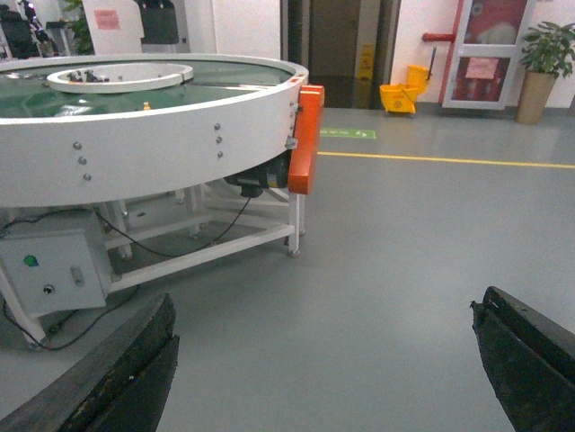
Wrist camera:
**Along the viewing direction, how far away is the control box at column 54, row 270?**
I'd say 1188 millimeters.

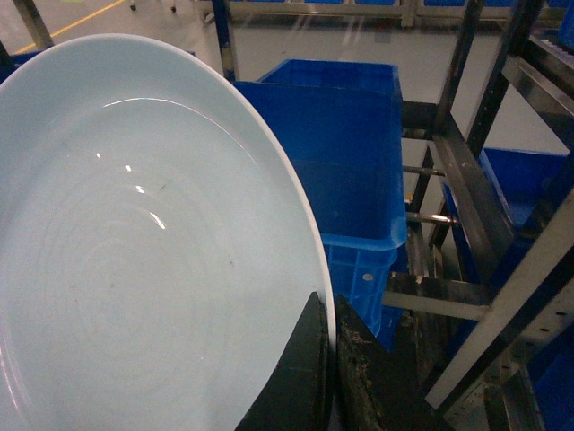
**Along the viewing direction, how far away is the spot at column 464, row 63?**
I'd say 969 millimeters.

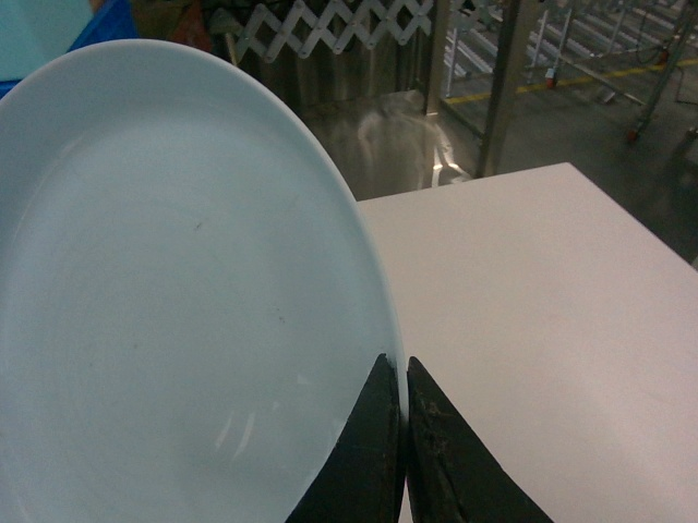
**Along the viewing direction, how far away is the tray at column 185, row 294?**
I'd say 128 millimeters.

